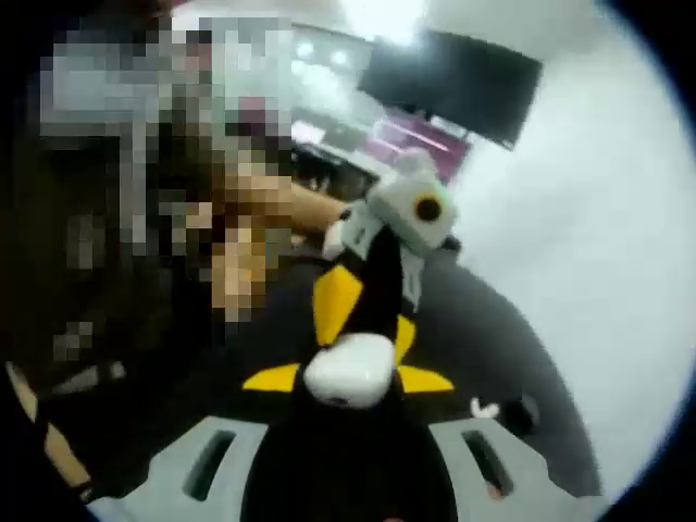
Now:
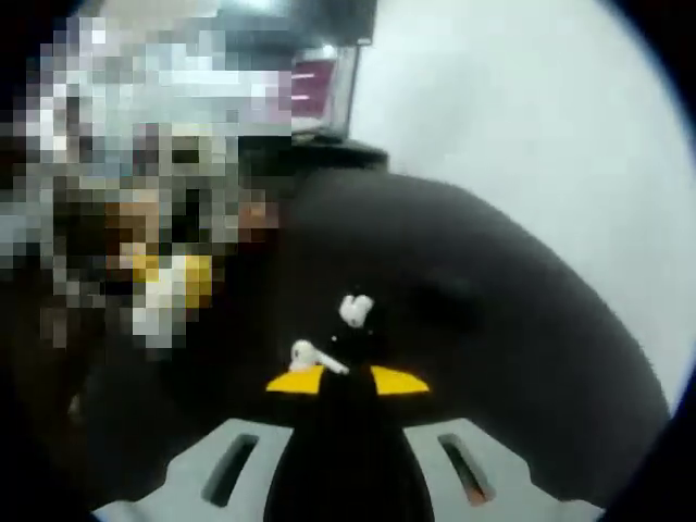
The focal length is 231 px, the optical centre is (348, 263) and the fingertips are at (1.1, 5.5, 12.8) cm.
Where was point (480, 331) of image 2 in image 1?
[532, 437]
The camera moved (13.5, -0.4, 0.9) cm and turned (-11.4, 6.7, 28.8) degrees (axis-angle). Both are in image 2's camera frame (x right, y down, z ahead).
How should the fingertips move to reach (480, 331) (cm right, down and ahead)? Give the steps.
In image 1: (532, 437)
Lens distortion: too large to triangulate
Depth by eye ≈ 15.9 cm
Right of the camera ≈ 10.7 cm
Down from the camera ≈ 5.5 cm
From the fingertips = (right, down, depth) − fingertips = (10.7, 5.5, 15.9) − (1.1, 5.5, 12.8) = (9.6, 0.0, 3.1) cm
Between the fingers? no
